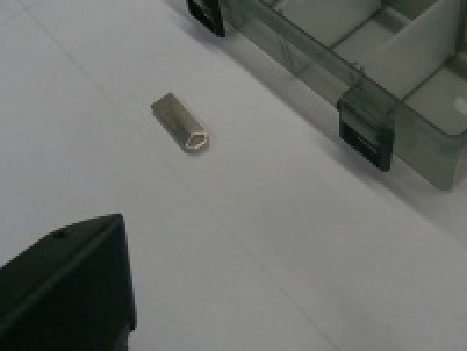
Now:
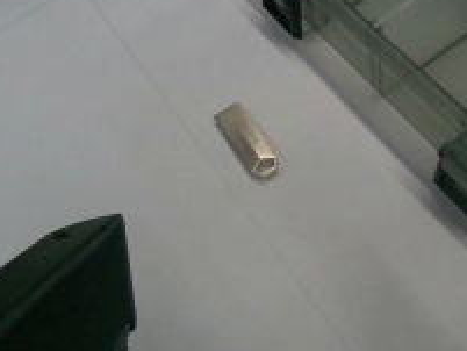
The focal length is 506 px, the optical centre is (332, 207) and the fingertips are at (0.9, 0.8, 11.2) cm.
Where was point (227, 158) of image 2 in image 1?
[164, 139]
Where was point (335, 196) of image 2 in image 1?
[259, 160]
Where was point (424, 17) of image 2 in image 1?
[321, 4]
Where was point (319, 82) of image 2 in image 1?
[242, 71]
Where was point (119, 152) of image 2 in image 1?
[69, 145]
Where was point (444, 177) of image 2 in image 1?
[348, 131]
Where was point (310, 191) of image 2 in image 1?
[237, 158]
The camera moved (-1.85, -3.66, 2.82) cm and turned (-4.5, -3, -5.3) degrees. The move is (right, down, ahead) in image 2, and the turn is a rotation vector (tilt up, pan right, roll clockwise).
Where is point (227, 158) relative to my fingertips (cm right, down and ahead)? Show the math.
In image 1: (164, 139)
Lens distortion: small
Corrected for the turn = (164, 139) rotated by (4.5, 3, 5.3) degrees = (199, 85)
Shift in y = 85 − 158 = -73 px
Pixels from centre = 85 − 207 = -122 px
Depth = (focal length × move down − pixels from centre × move ahead) ÷ shift = (506 × (-3.66) − (-122) × 2.82) ÷ (-73) = (-1851.96 − (-344.04)) ÷ (-73) = -1507.92 ÷ (-73) = 20.7 cm
Right of the camera = (x − centre x) × depth ÷ focal length = (227 − 332) × 20.7 ÷ 506 = -4.3 cm
Down from the camera = (y − centre y) × depth ÷ focal length = (158 − 207) × 20.7 ÷ 506 = -2.0 cm
Offset = (right, down, depth) − fingertips = (-4.3, -2.0, 20.7) − (0.9, 0.8, 11.2) = (-5.2, -2.8, 9.5) cm
If I closed now, would that point be between the fingertips? no
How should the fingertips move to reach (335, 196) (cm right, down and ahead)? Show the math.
In image 1: (259, 160)
Lens distortion: small
Corrected for the turn = (259, 160) rotated by (4.5, 3, 5.3) degrees = (292, 115)
Shift in y = 115 − 196 = -81 px
Pixels from centre = 115 − 207 = -92 px
Depth = (focal length × move down − pixels from centre × move ahead) ÷ shift = (506 × (-3.66) − (-92) × 2.82) ÷ (-81) = (-1851.96 − (-259.44)) ÷ (-81) = -1592.52 ÷ (-81) = 19.7 cm
Right of the camera = (x − centre x) × depth ÷ focal length = (335 − 332) × 19.7 ÷ 506 = 0.1 cm
Down from the camera = (y − centre y) × depth ÷ focal length = (196 − 207) × 19.7 ÷ 506 = -0.4 cm
Offset = (right, down, depth) − fingertips = (0.1, -0.4, 19.7) − (0.9, 0.8, 11.2) = (-0.8, -1.2, 8.5) cm
If I closed now, would that point be between the fingertips? no
